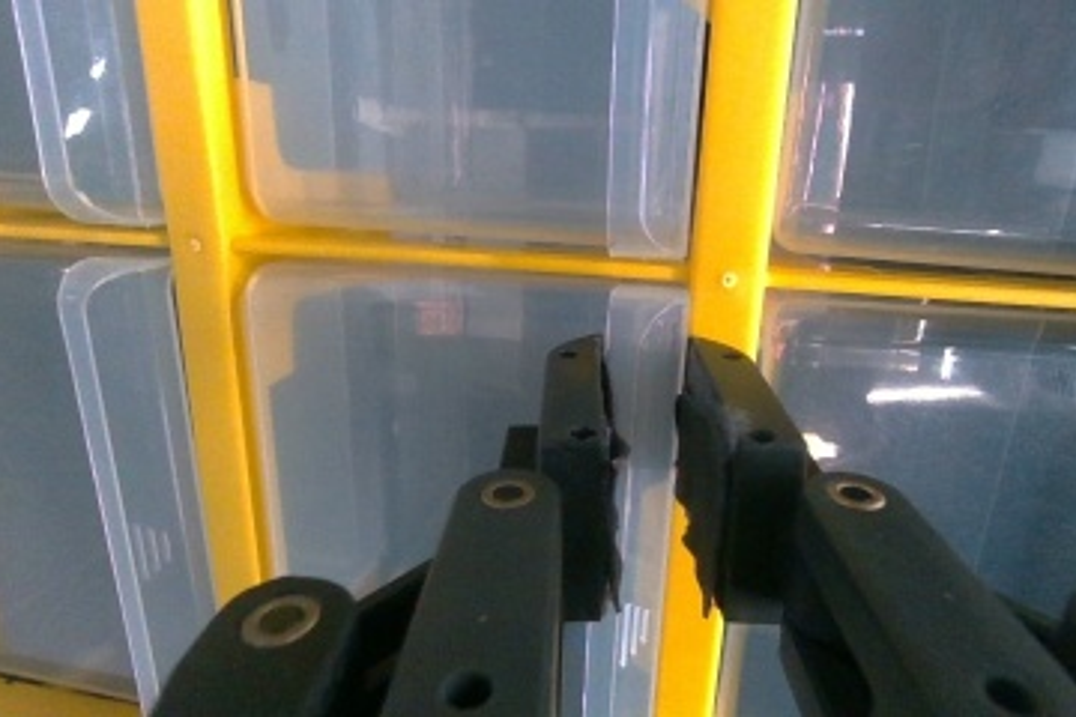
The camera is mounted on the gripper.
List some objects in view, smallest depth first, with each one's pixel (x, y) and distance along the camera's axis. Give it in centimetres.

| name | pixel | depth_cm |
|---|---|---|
| clear plastic container | [533, 120] | 10.5 |
| clear plastic container | [378, 395] | 12.5 |

